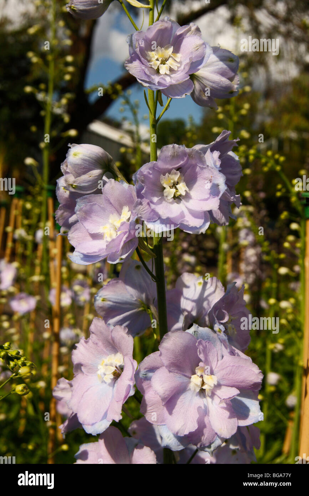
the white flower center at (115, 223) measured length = 22 millimeters
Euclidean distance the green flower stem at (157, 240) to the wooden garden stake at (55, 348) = 337 millimeters
